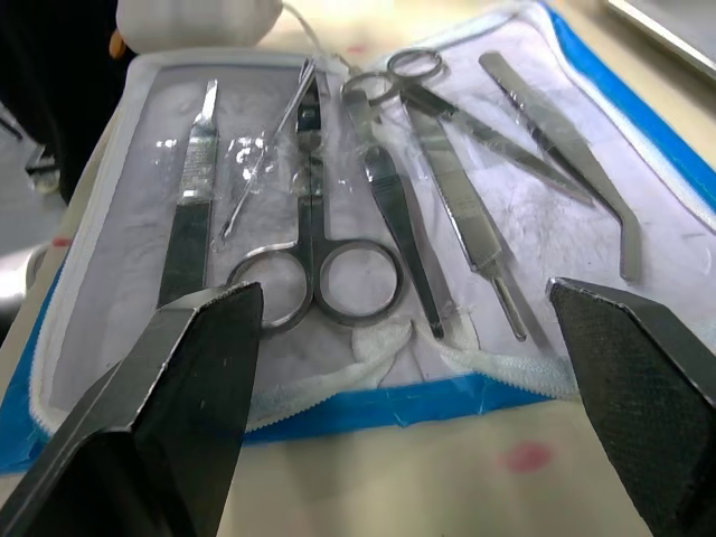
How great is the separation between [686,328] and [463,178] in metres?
0.086

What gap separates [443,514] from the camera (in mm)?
88

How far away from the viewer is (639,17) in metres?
0.216

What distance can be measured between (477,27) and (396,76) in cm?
6.5

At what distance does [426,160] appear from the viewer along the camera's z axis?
0.147m

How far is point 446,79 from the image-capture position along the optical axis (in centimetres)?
18.5

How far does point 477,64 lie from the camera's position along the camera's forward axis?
0.191m

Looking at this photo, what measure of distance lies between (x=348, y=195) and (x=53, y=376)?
8.9 centimetres

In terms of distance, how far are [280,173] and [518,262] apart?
0.258 ft

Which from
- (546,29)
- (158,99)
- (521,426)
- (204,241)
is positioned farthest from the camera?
(546,29)

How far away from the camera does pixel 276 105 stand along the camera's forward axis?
0.164 meters

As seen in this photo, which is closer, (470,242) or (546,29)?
(470,242)

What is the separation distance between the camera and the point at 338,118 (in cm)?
16.1

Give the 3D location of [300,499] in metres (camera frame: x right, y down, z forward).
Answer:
(-0.012, 0.048, 0.089)

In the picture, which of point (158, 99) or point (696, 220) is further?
point (158, 99)

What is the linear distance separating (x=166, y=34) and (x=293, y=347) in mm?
180

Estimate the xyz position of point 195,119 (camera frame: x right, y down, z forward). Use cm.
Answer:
(-5.8, -5.3, 15.6)

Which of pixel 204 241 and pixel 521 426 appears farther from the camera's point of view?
pixel 204 241

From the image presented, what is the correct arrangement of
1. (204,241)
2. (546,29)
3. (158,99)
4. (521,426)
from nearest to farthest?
(521,426)
(204,241)
(158,99)
(546,29)

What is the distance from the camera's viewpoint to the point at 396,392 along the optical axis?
101mm

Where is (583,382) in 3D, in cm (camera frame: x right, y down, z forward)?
(4.6, 2.4, 8.9)

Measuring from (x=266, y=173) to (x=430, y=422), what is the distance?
0.091 metres

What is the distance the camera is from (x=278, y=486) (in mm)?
91
